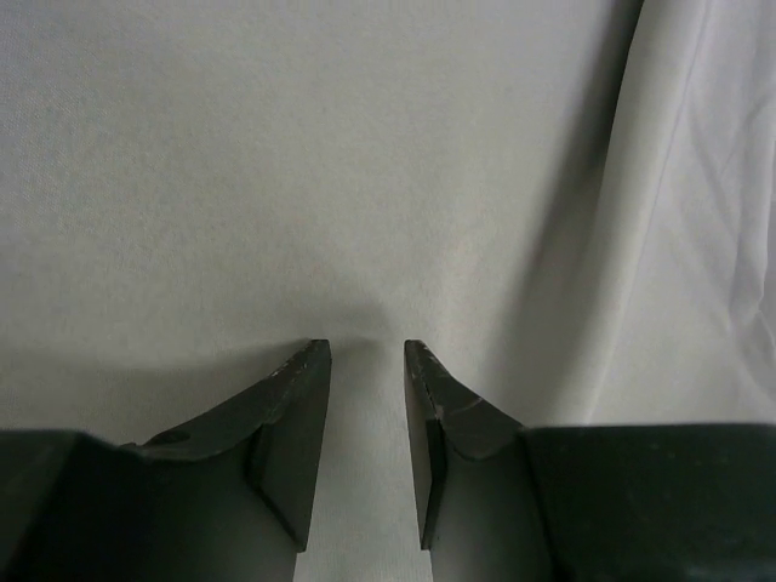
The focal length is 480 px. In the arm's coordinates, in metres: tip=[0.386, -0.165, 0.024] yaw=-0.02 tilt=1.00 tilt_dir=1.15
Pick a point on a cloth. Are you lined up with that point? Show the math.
Cloth: pixel (526, 187)
Going straight down, the gripper lands at: (358, 346)
Error right in the image ≈ 0.077 m
Error up in the image ≈ 0.062 m
Image right, in the arm's axes = (cos(yaw), sin(yaw)) = (cos(-0.02), sin(-0.02)) = (1.000, -0.020)
Image up, in the arm's axes = (-sin(yaw), cos(yaw)) = (0.020, 1.000)
Move = error right · image right + error up · image up = 0.077 · (1.000, -0.020) + 0.062 · (0.020, 1.000) = (0.078, 0.060) m
Target = tip + move = (0.386, -0.165) + (0.078, 0.060) = (0.464, -0.105) m
Distance to move = √(0.078² + 0.060²) = 0.098 m
Lined up (within 0.02 m)? 0.098 ≥ 0.02, so no
